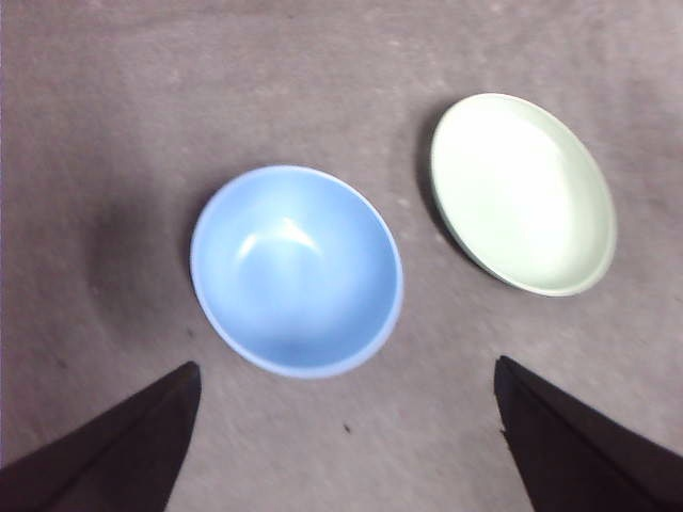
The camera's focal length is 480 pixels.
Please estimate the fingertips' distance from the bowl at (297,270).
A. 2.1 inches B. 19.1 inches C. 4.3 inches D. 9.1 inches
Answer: D
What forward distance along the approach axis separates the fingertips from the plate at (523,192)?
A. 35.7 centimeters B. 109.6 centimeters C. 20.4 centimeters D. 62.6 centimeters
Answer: A
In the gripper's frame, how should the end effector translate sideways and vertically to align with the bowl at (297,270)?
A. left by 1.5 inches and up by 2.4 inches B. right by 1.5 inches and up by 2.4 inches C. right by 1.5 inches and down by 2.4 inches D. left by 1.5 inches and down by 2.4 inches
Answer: D
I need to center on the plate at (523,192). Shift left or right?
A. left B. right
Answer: B
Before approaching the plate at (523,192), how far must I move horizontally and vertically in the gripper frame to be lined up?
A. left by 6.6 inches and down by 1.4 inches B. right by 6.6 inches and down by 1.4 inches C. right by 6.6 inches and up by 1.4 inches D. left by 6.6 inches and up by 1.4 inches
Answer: B
